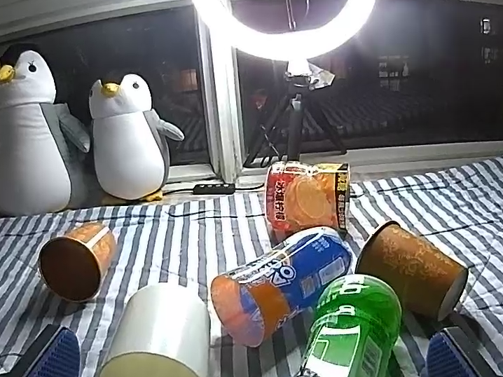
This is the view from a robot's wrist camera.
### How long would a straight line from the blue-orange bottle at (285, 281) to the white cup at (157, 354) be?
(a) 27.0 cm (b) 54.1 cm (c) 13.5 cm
c

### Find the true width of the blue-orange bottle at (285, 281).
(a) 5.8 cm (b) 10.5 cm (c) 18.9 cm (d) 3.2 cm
a

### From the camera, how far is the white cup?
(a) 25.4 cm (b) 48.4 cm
a

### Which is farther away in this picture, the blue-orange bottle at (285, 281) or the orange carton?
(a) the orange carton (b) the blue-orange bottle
a

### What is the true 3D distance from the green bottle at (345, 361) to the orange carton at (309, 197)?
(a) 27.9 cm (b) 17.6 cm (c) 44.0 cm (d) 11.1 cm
a

